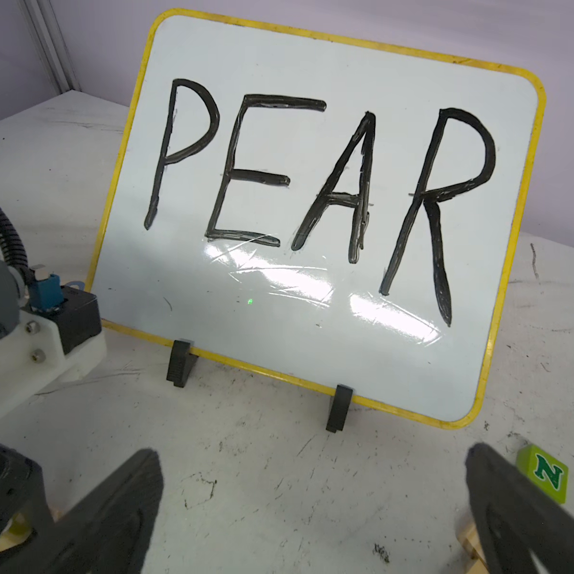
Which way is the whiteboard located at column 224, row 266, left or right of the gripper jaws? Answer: Left.
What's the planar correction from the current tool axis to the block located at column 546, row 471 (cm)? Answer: Right by 18.6 centimetres, down by 15.2 centimetres.
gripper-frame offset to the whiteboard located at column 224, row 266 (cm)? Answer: Left by 7.6 centimetres, down by 2.7 centimetres, forward by 19.3 centimetres.
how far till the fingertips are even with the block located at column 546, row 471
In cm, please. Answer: 10.4 centimetres.
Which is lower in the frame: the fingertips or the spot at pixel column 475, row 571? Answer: The spot at pixel column 475, row 571.
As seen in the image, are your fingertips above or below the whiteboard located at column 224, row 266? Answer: Below.
